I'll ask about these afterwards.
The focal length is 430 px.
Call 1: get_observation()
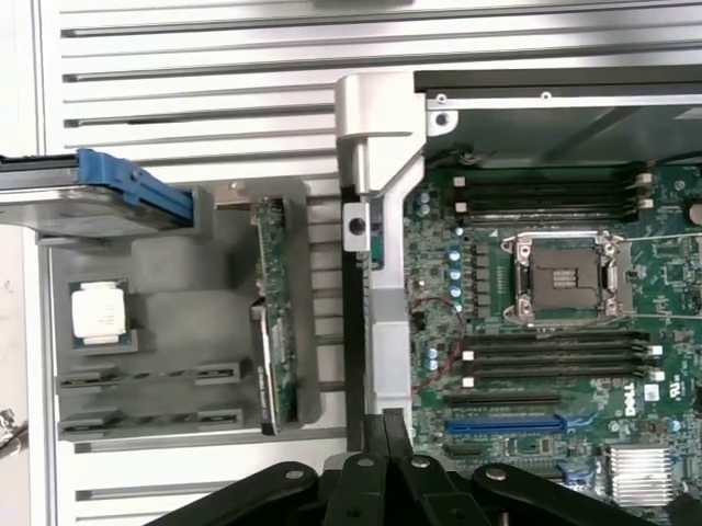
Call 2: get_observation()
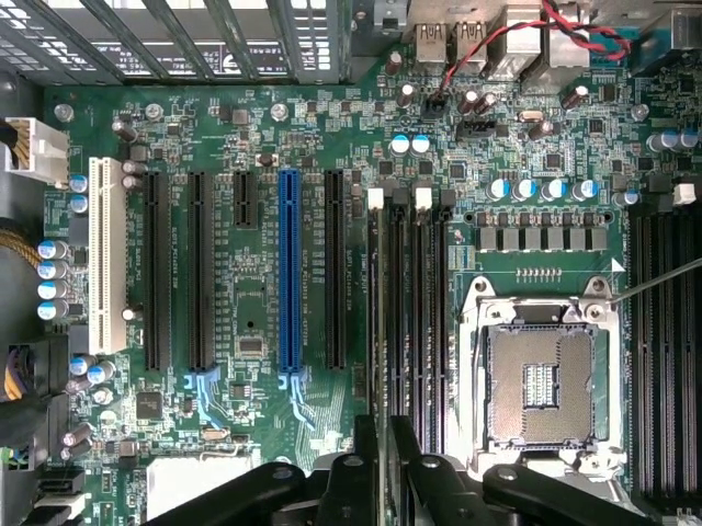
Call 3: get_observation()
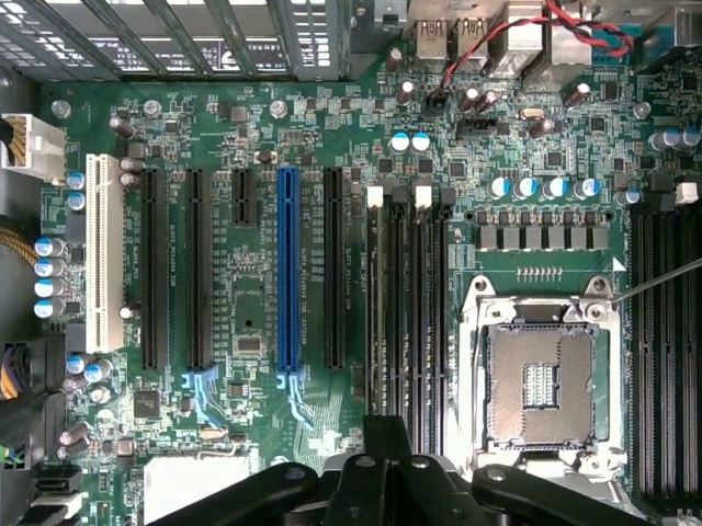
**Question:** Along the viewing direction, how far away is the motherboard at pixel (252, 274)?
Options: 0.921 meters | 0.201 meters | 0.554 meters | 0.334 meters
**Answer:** 0.201 meters

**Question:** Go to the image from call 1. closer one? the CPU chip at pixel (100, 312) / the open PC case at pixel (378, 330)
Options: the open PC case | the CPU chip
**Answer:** the open PC case

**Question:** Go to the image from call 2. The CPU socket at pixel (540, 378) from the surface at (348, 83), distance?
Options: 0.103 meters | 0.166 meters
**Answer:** 0.166 meters

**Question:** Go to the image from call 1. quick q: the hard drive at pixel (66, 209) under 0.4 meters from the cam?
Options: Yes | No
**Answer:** Yes

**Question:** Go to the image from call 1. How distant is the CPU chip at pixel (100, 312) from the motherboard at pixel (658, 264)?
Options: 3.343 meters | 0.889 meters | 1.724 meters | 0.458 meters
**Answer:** 0.458 meters

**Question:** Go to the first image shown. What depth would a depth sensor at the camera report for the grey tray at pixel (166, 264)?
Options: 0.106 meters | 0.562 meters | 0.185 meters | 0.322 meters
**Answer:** 0.322 meters

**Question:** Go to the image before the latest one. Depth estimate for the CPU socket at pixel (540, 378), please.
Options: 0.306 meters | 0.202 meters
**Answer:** 0.202 meters

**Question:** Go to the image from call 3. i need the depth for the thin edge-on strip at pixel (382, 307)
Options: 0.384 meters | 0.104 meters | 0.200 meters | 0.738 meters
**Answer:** 0.200 meters

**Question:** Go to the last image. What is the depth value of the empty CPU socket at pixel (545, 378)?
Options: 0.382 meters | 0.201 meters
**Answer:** 0.201 meters

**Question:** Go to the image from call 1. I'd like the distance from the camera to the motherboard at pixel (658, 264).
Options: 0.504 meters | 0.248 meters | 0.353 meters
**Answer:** 0.353 meters

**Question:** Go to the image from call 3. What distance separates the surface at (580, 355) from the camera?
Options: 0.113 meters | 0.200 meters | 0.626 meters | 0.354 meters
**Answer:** 0.200 meters

